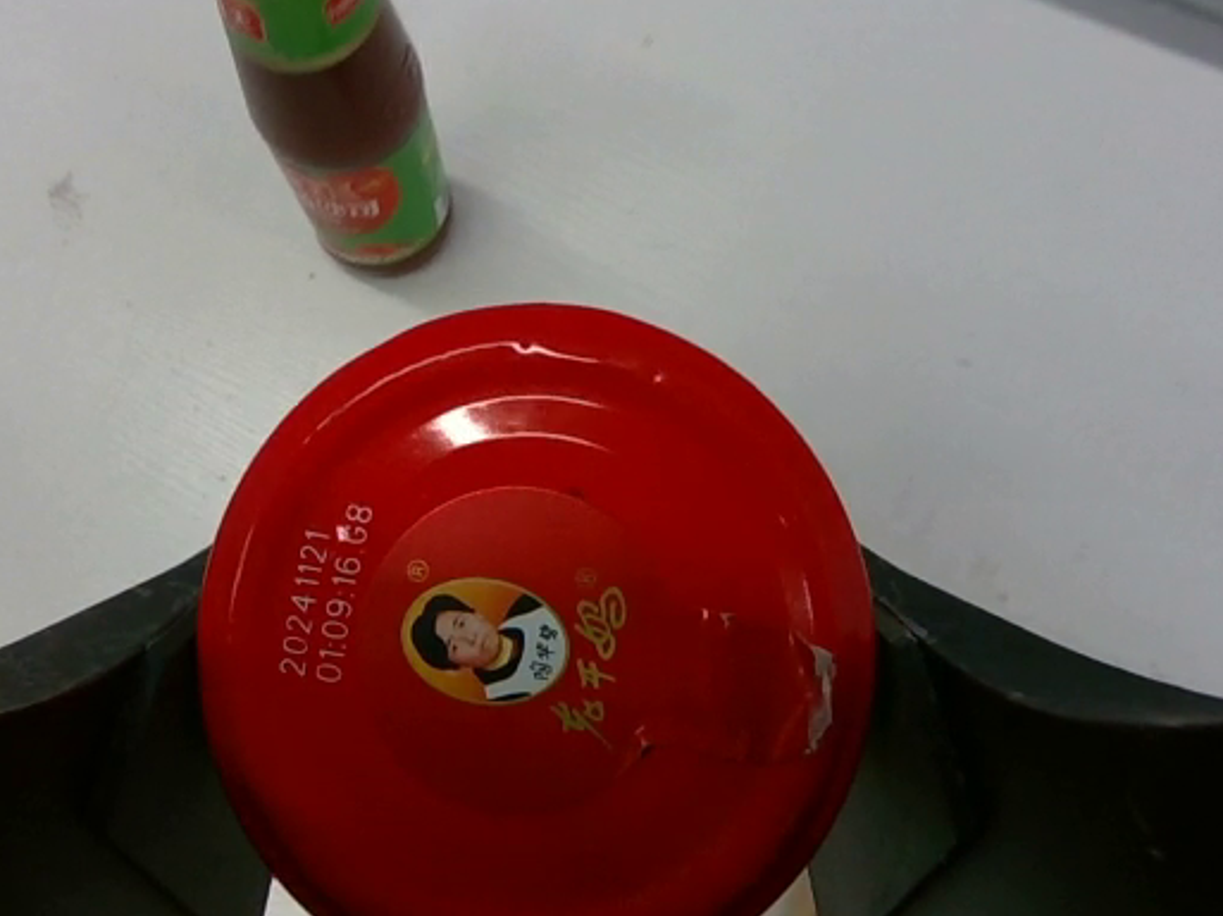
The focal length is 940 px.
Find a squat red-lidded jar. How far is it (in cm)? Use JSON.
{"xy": [537, 626], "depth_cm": 8.4}
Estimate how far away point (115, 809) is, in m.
0.07
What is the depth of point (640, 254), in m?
0.36
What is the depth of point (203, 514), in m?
0.33
